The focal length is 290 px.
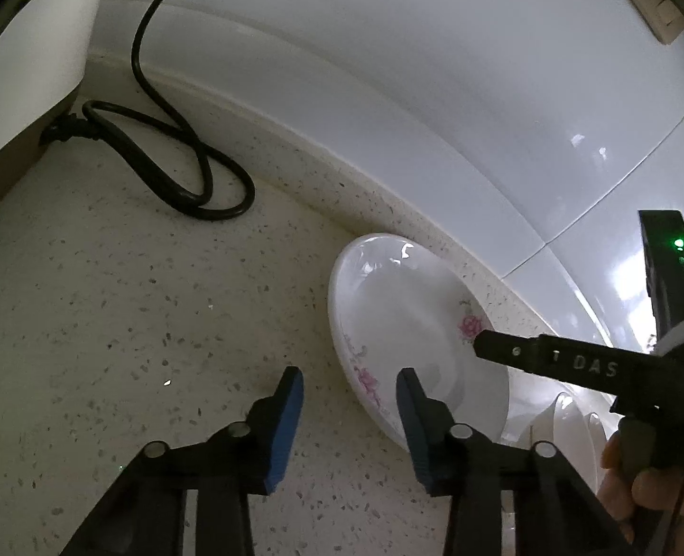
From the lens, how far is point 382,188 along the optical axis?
0.248 metres

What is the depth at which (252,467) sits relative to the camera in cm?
5.9

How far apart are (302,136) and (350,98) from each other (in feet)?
0.169

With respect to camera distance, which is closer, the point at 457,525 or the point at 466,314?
the point at 457,525

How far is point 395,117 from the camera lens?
0.207 m

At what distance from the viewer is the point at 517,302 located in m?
0.328

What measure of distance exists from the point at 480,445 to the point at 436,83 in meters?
0.236

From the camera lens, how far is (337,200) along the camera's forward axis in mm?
245

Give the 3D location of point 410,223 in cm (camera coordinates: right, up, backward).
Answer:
(6.2, 5.1, -26.1)

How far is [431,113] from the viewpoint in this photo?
20.2cm

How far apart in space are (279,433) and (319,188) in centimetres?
20.3

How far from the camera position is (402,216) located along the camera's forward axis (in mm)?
258

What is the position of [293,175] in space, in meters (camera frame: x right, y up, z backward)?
(-0.040, 0.085, -0.231)

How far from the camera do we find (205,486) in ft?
0.165

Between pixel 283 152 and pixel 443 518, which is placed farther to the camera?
pixel 283 152

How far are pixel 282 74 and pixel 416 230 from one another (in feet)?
0.598

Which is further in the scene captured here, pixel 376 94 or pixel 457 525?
pixel 376 94
